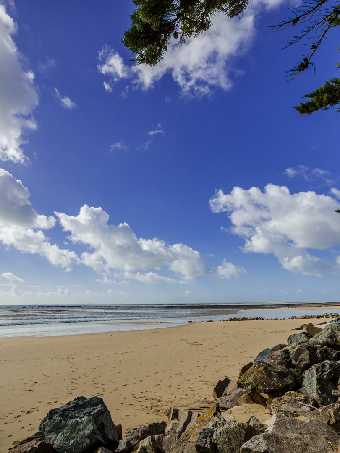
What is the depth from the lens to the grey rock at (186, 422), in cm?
396.9
